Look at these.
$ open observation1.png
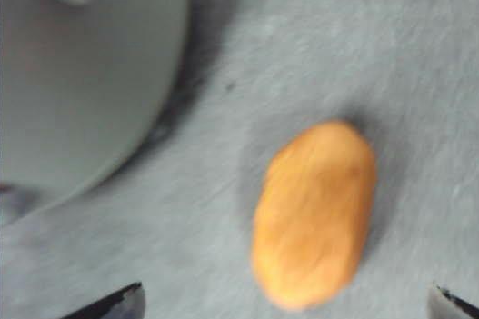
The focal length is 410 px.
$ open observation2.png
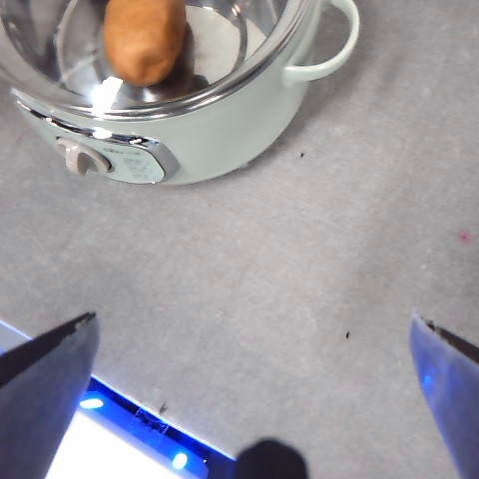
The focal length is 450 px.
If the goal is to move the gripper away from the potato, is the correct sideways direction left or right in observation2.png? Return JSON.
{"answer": "right"}
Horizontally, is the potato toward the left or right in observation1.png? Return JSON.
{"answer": "right"}
